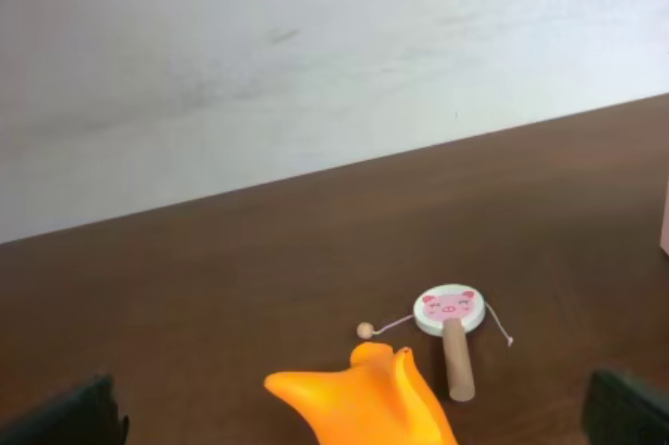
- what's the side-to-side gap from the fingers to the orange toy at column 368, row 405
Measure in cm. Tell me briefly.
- Looks like 0.5 centimeters right.
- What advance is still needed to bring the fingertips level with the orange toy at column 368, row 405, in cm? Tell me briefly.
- The orange toy at column 368, row 405: 9.5 centimeters.
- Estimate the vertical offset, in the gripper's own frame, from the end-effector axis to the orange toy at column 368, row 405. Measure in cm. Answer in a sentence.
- It's 10.3 centimeters down.
